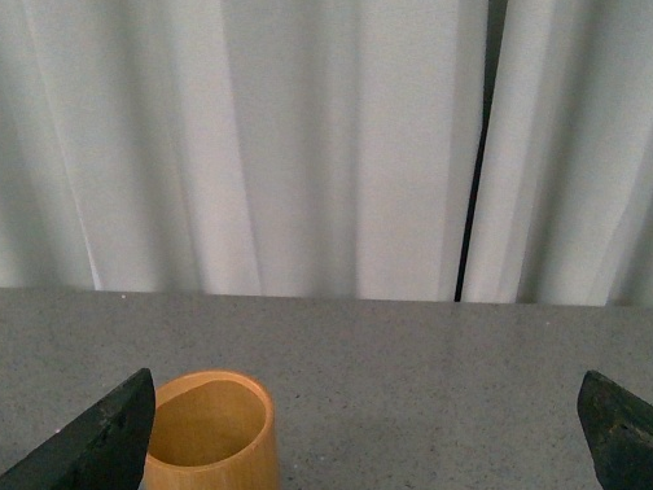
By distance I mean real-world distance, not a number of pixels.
[request] What is the distance between the point at (363, 201) and the point at (148, 97), measured point to point?
[reply] Approximately 263mm
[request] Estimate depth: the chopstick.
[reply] No chopstick in this image
[request] Please determine how far apart the holder seen at (213, 476) and the point at (413, 306) are.
[reply] Approximately 412mm
[request] what is distance of the point at (261, 377) to the camera
[reply] Approximately 514mm
